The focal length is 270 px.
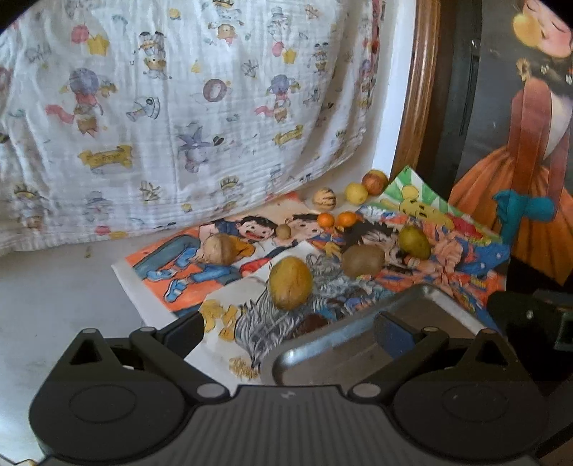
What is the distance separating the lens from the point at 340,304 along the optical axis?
0.340m

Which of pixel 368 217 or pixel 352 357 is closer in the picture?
pixel 352 357

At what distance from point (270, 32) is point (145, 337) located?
444 millimetres

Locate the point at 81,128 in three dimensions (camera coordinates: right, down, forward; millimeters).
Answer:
(-247, -144, 220)

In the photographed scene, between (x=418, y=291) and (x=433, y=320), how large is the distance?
0.053 meters

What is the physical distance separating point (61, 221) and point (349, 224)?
1.656 ft

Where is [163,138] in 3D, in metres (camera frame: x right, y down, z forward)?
(-0.167, -0.148, 0.304)

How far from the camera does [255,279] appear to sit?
36.4cm

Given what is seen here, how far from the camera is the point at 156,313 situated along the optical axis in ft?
0.947

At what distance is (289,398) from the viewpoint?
0.058 m

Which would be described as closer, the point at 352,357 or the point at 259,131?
the point at 352,357

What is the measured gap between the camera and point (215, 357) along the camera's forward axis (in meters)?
0.246

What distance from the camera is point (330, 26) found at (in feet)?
1.205

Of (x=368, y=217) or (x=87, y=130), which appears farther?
(x=368, y=217)

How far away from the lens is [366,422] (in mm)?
48

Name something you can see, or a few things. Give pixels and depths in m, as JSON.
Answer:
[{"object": "printed cloth", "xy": [161, 125], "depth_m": 0.293}, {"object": "metal tray", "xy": [340, 331], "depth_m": 0.286}, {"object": "walnut-like fruit", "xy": [218, 247], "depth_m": 0.363}, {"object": "red apple", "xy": [374, 181], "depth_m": 0.694}, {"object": "brown kiwi-like fruit", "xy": [362, 259], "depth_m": 0.371}, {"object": "yellow-brown fruit", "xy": [290, 283], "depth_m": 0.310}]

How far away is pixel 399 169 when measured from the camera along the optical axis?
2.445ft

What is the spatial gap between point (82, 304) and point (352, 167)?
2.398 ft
